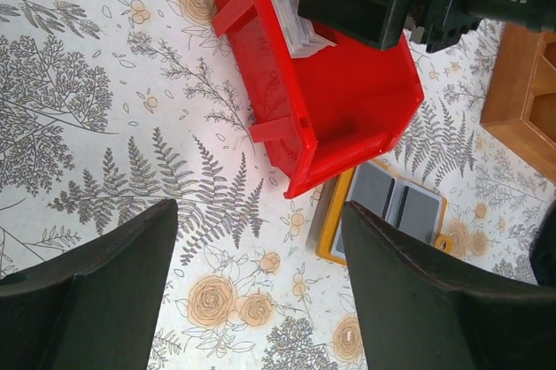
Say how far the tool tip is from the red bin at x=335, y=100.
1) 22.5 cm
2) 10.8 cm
1
